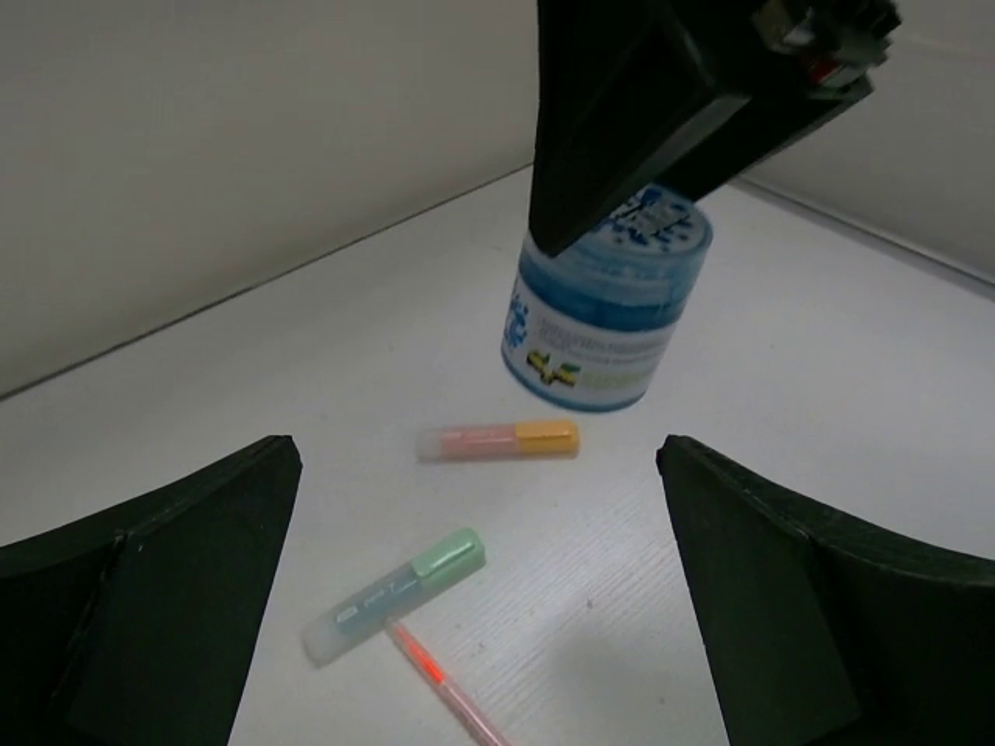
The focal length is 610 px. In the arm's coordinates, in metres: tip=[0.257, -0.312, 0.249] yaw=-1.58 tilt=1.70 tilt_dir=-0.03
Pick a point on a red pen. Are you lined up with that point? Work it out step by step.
Red pen: pixel (443, 684)
Where the gripper would land if it went straight down: (533, 745)
Offset right in the image ~ -0.047 m
Offset up in the image ~ 0.030 m
Image right, in the arm's axes = (cos(yaw), sin(yaw)) = (cos(-1.58), sin(-1.58)) = (-0.009, -1.000)
Image up, in the arm's axes = (-sin(yaw), cos(yaw)) = (1.000, -0.009)
Move = offset right * image right + offset up * image up = -0.047 * (-0.009, -1.000) + 0.030 * (1.000, -0.009) = (0.030, 0.047) m
New position = tip + move = (0.257, -0.312) + (0.030, 0.047) = (0.287, -0.265) m
Distance to move = sqrt(0.030**2 + 0.047**2) = 0.056 m
Lined up (within 0.02 m)? 0.056 >= 0.02, so no
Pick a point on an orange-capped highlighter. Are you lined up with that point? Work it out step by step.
Orange-capped highlighter: pixel (498, 440)
Where the gripper would land if it went straight down: (533, 745)
Offset right in the image ~ -0.016 m
Offset up in the image ~ 0.194 m
Image right, in the arm's axes = (cos(yaw), sin(yaw)) = (cos(-1.58), sin(-1.58)) = (-0.009, -1.000)
Image up, in the arm's axes = (-sin(yaw), cos(yaw)) = (1.000, -0.009)
Move = offset right * image right + offset up * image up = -0.016 * (-0.009, -1.000) + 0.194 * (1.000, -0.009) = (0.194, 0.014) m
New position = tip + move = (0.257, -0.312) + (0.194, 0.014) = (0.451, -0.298) m
Distance to move = sqrt(0.194**2 + 0.014**2) = 0.195 m
Lined up (within 0.02 m)? 0.195 >= 0.02, so no
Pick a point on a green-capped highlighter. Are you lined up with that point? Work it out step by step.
Green-capped highlighter: pixel (397, 594)
Where the gripper would land if it went straight down: (533, 745)
Offset right in the image ~ -0.078 m
Offset up in the image ~ 0.080 m
Image right, in the arm's axes = (cos(yaw), sin(yaw)) = (cos(-1.58), sin(-1.58)) = (-0.009, -1.000)
Image up, in the arm's axes = (-sin(yaw), cos(yaw)) = (1.000, -0.009)
Move = offset right * image right + offset up * image up = -0.078 * (-0.009, -1.000) + 0.080 * (1.000, -0.009) = (0.081, 0.077) m
New position = tip + move = (0.257, -0.312) + (0.081, 0.077) = (0.338, -0.235) m
Distance to move = sqrt(0.081**2 + 0.077**2) = 0.112 m
Lined up (within 0.02 m)? 0.112 >= 0.02, so no
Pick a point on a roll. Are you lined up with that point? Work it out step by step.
Roll: pixel (607, 319)
Where the gripper would land if it went straight down: (533, 745)
Offset right in the image ~ 0.039 m
Offset up in the image ~ 0.059 m
Image right, in the arm's axes = (cos(yaw), sin(yaw)) = (cos(-1.58), sin(-1.58)) = (-0.009, -1.000)
Image up, in the arm's axes = (-sin(yaw), cos(yaw)) = (1.000, -0.009)
Move = offset right * image right + offset up * image up = 0.039 * (-0.009, -1.000) + 0.059 * (1.000, -0.009) = (0.059, -0.040) m
New position = tip + move = (0.257, -0.312) + (0.059, -0.040) = (0.316, -0.352) m
Distance to move = sqrt(0.059**2 + (-0.040)**2) = 0.071 m
Lined up (within 0.02 m)? 0.071 >= 0.02, so no
